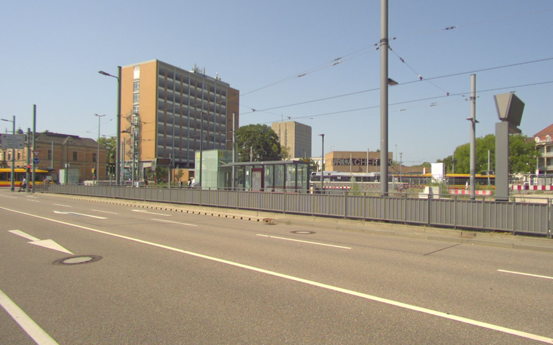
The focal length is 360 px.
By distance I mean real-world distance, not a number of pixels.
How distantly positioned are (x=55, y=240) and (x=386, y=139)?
376 inches

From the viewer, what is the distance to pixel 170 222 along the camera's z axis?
1347 centimetres

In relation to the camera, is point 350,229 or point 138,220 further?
point 138,220

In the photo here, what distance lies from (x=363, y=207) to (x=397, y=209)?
1.17 m

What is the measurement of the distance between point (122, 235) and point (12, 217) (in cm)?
783

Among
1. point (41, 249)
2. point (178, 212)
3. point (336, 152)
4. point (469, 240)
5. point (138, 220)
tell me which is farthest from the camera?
point (336, 152)

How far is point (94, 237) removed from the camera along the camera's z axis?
9.14m

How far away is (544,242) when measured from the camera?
841cm

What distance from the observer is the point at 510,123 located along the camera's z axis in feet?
30.4

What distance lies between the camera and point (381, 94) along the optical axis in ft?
38.1

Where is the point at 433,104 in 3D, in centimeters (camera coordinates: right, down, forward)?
(888, -378, 2045)

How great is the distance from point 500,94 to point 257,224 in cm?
854

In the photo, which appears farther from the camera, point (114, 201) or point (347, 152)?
point (347, 152)

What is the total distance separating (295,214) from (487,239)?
668 cm

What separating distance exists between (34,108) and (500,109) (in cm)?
4349

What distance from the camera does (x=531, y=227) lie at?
8680 millimetres

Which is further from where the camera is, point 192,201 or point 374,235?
point 192,201

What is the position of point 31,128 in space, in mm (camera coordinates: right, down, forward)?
(-25599, -4455, 38874)

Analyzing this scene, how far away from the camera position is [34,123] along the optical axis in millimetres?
39073

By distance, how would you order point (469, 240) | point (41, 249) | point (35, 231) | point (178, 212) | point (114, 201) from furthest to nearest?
1. point (114, 201)
2. point (178, 212)
3. point (35, 231)
4. point (469, 240)
5. point (41, 249)

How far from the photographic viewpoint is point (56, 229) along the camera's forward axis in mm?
10558

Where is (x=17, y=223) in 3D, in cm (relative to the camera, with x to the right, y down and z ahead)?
(-853, 164, 1226)

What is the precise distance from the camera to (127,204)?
73.7 ft
